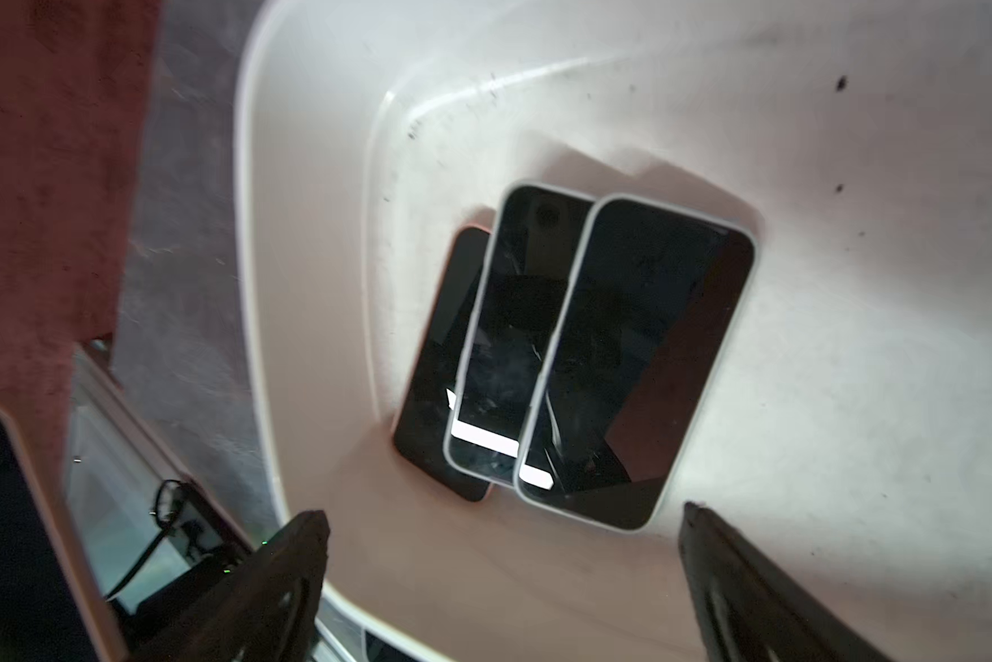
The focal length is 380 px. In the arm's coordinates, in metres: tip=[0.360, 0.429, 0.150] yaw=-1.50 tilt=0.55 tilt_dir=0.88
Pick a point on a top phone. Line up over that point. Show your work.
Top phone: at (639, 362)
Where the gripper would land: (587, 409)
Offset right in the image ≈ 0.024 m
Offset up in the image ≈ 0.024 m
Image right, in the arm's axes = (cos(yaw), sin(yaw)) = (cos(-1.50), sin(-1.50)) = (0.071, -0.997)
Image up, in the arm's axes = (-sin(yaw), cos(yaw)) = (0.997, 0.071)
Move = offset right · image right + offset up · image up = 0.024 · (0.071, -0.997) + 0.024 · (0.997, 0.071) = (0.026, -0.022) m
New position = tip + move = (0.360, 0.429) + (0.026, -0.022) = (0.386, 0.407) m
Length of the move = √(0.026² + (-0.022)²) = 0.034 m
Already lined up (within 0.02 m)? 0.034 ≥ 0.02, so no
